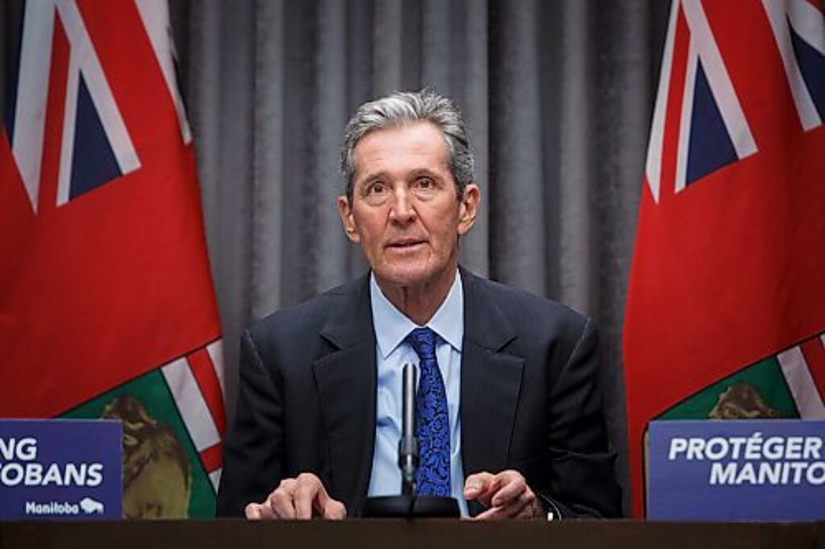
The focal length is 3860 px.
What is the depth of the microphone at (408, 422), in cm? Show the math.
Edge pixels: (408, 363), (408, 496)
Physical span parallel to the image plane: about 14.4 cm
Span in pixels = 496 - 363 = 133 px
Depth = focal length * physical span / span in pixels = 3860 * 14.4 / 133 = 417.9 cm
